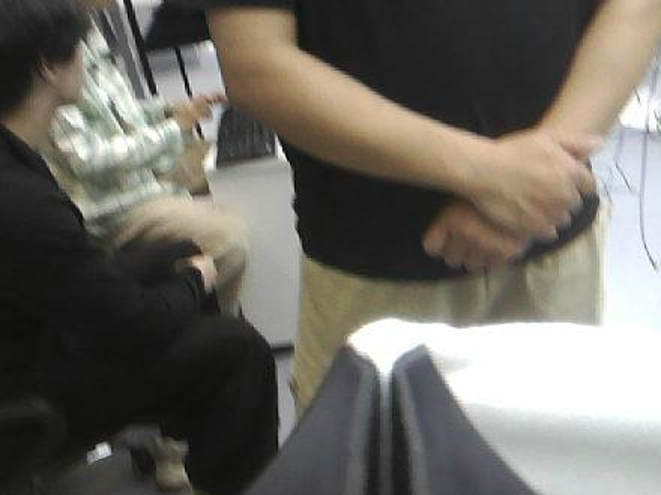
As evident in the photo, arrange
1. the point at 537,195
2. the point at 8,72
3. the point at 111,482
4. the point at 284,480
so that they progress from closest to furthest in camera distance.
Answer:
the point at 284,480
the point at 537,195
the point at 8,72
the point at 111,482

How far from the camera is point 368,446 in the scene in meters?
0.09

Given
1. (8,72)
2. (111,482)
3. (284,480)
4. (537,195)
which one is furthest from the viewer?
(111,482)

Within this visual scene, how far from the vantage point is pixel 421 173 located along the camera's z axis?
0.61 m

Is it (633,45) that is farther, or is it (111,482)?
(111,482)

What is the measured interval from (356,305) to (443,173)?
23.4cm

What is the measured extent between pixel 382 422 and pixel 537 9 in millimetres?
633

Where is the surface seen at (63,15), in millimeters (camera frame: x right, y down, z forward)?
(-406, -356, 1153)

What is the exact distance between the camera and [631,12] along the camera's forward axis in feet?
2.23

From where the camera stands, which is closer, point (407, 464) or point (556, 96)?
point (407, 464)

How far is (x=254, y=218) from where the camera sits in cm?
192.7

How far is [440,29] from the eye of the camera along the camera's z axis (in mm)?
644

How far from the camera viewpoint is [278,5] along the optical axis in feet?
2.07

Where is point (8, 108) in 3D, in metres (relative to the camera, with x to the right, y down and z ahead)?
(-0.479, -0.209, 1.142)

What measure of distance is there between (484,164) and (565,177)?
0.07 meters

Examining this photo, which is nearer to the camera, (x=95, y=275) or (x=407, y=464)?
(x=407, y=464)

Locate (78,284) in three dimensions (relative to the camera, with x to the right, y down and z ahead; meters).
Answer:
(-0.370, 0.053, 1.135)

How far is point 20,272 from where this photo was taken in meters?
1.10

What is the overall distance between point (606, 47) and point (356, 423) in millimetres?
668

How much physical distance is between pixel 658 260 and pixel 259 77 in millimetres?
1785

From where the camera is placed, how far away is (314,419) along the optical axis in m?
0.09

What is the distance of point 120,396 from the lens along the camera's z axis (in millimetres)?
1288

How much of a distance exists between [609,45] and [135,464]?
5.292ft
